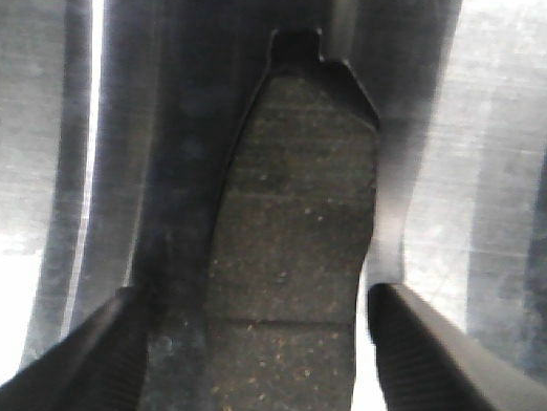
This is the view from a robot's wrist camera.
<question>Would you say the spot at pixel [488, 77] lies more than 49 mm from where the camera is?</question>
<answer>Yes</answer>
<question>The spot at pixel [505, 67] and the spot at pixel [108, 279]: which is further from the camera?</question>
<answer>It would be the spot at pixel [108, 279].</answer>
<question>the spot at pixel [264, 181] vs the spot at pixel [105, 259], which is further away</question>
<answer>The spot at pixel [105, 259] is further away.</answer>
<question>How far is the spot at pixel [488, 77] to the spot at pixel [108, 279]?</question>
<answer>Straight line: 104 mm.</answer>
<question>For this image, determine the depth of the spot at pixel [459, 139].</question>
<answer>The camera is 119 mm from the spot at pixel [459, 139].</answer>
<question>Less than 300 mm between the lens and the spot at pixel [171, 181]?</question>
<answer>Yes</answer>
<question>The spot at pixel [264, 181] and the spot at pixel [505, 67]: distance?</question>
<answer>58 mm</answer>
